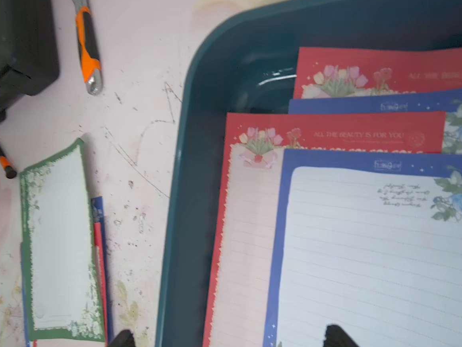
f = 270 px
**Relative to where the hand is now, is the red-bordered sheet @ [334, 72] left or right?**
right

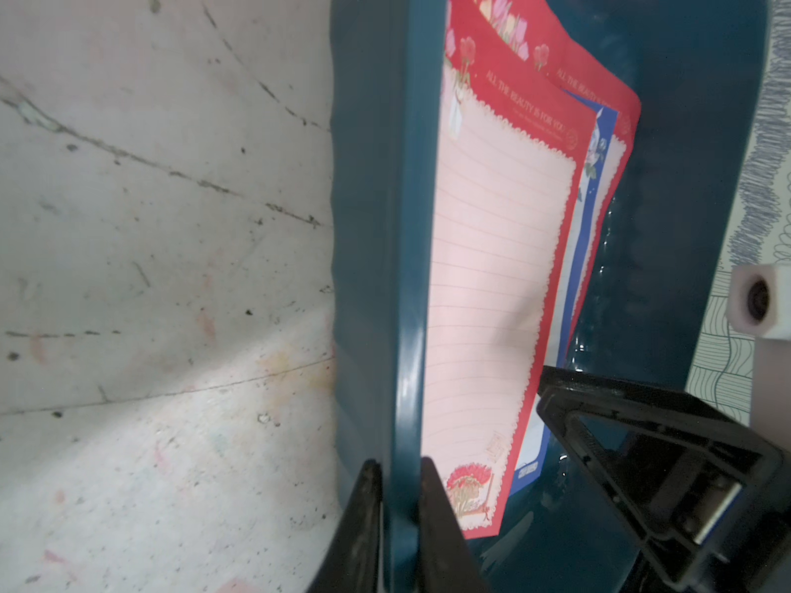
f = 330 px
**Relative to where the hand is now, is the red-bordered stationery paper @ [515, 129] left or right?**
right

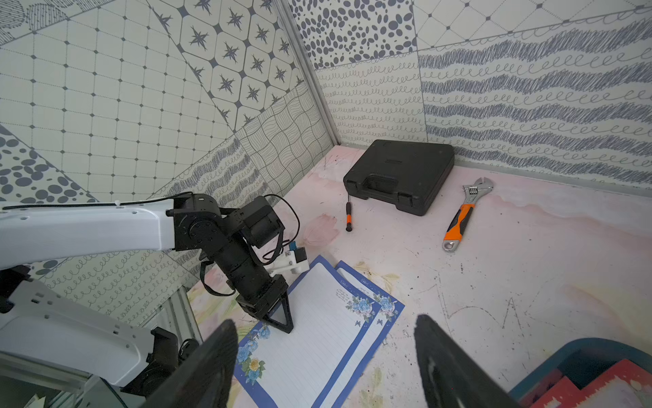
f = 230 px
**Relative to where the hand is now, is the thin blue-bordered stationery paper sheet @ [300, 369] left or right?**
left

